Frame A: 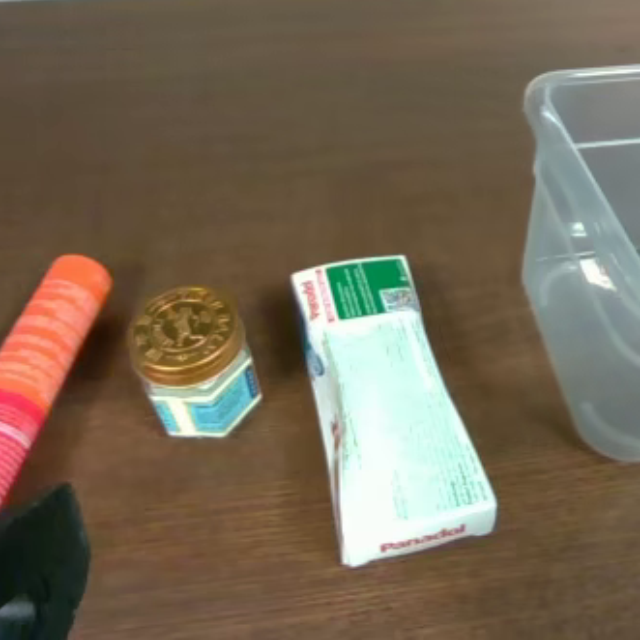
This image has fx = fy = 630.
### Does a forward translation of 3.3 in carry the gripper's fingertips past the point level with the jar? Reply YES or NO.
NO

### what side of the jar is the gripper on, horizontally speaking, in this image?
Right

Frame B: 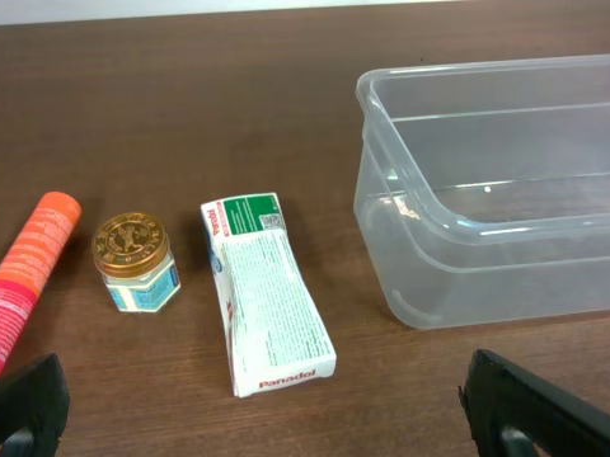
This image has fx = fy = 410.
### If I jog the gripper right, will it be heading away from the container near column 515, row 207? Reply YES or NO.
NO

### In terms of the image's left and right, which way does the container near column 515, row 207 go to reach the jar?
Left

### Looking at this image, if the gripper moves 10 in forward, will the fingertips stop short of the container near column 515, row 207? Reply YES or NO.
NO

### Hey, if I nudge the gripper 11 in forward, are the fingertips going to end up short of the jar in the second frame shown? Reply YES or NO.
NO

